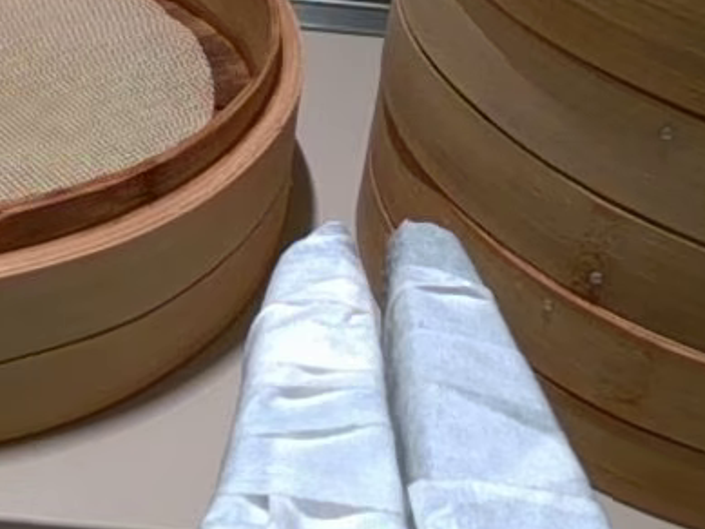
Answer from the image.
[request] Which object lies further away from the lens, point (96,11) or point (559,352)?
[reply] Probably point (96,11).
[request] how far away is point (9,363) from the camera in this shot
Measure in metres.
[reply] Around 0.307 m.
[request] At what distance from the camera does point (2,433) appear in metres?
[reply] Around 0.321 m.
[request] Check whether the distance from the camera to point (193,397) is below 0.2 m. Return a boolean.
[reply] False
[request] What is the distance between point (559,352) and point (9,363), measured point to point in metres?
[reply] Straight line: 0.149 m.
[request] How far is point (69,490) from me, looking through this camera in metres?
[reply] I'd say 0.313 m.
